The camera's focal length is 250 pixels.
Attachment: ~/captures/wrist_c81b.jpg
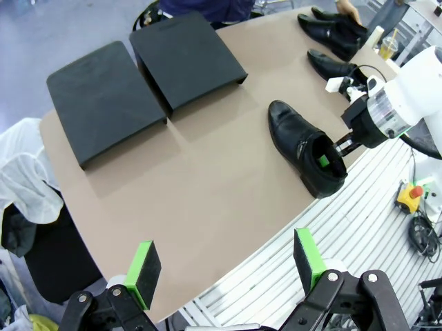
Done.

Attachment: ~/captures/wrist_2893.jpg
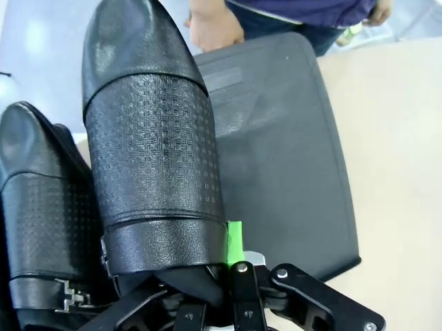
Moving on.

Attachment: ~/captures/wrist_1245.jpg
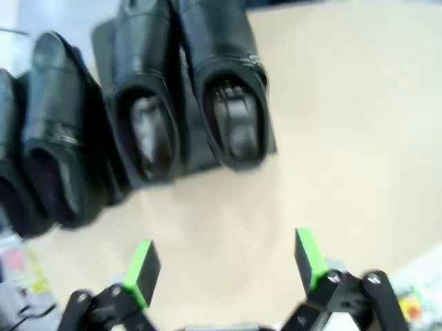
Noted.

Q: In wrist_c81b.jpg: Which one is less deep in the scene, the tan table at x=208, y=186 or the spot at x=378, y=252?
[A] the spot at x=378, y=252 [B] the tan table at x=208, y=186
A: [B]
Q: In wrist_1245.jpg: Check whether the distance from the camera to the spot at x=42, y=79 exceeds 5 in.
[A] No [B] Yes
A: [B]
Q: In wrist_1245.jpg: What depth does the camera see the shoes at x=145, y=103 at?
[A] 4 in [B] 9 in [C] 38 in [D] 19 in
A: [B]
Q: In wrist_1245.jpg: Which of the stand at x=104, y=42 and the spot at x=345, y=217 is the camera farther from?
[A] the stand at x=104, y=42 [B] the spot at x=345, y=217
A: [B]
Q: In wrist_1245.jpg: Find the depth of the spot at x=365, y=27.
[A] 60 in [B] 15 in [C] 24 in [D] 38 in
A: [B]
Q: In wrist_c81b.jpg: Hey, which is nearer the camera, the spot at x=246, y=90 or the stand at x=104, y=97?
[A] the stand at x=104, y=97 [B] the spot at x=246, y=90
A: [A]
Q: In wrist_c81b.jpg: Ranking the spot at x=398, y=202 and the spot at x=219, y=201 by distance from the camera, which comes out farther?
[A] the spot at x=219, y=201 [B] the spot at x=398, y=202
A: [B]
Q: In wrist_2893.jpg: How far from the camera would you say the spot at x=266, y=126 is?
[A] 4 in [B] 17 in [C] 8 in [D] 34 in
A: [C]
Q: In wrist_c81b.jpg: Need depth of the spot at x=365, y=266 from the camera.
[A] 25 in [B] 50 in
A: [A]
